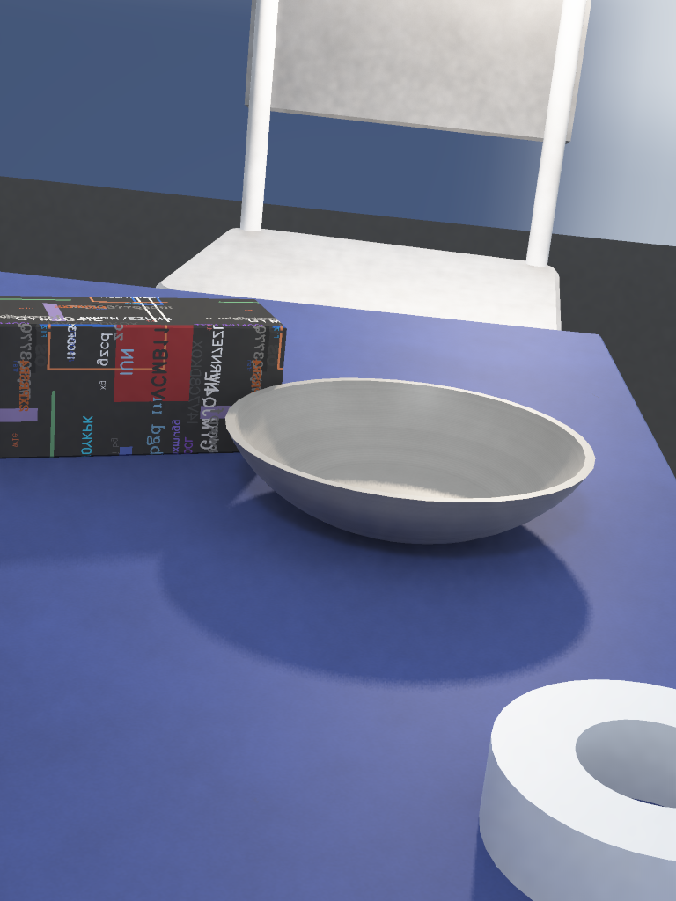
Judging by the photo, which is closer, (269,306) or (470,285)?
(269,306)

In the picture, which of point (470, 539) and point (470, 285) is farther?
point (470, 285)

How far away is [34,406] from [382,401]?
119mm

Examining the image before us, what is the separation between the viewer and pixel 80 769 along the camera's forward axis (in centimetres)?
28.4

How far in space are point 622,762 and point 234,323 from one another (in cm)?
22.3

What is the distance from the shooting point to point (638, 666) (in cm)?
35.2

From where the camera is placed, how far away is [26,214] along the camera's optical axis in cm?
418.6

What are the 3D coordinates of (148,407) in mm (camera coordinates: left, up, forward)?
(63, 14, 458)

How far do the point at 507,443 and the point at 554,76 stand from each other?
1.338 metres

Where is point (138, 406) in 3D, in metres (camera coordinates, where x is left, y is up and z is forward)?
(0.066, 0.014, 0.456)

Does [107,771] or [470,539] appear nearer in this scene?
[107,771]

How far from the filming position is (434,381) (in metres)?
0.582

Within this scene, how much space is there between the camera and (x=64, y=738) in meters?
0.295

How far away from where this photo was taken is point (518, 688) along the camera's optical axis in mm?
335

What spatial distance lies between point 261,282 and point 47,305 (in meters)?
1.081

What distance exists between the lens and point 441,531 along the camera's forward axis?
1.282 ft

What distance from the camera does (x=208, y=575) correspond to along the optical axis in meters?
0.379
